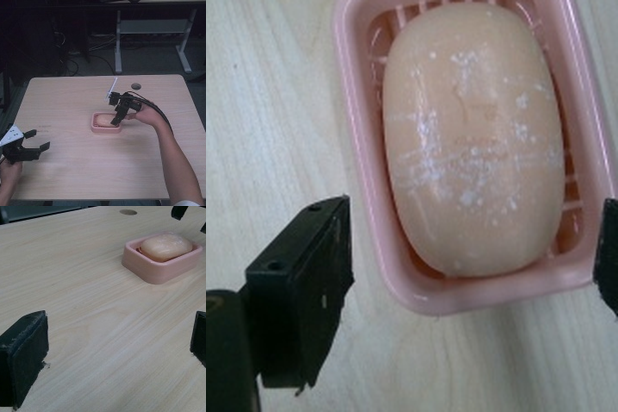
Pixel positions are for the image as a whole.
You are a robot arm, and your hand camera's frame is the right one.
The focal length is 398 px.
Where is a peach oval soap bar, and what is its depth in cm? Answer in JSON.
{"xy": [471, 139], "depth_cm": 12.2}
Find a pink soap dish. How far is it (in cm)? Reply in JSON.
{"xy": [354, 112], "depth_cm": 13.5}
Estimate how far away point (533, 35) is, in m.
0.134
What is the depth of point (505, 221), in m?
0.123
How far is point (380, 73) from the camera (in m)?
0.140
